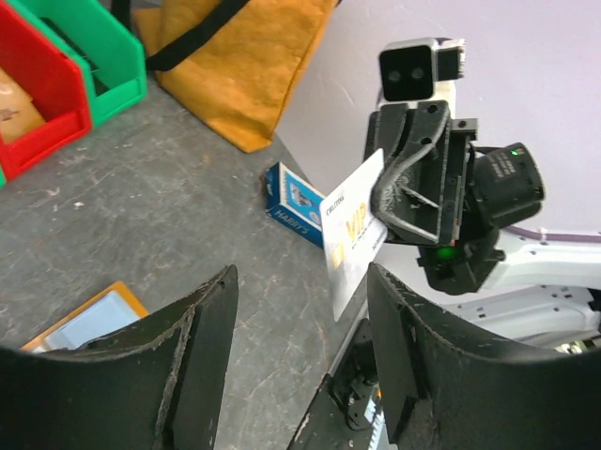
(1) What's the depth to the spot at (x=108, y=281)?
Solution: 36.0 cm
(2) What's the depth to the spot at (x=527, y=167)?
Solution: 29.2 cm
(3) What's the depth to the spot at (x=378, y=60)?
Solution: 28.5 cm
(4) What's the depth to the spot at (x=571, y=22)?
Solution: 60.6 cm
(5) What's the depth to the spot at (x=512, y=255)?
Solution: 37.0 cm
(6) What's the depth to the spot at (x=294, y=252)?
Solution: 62.9 cm
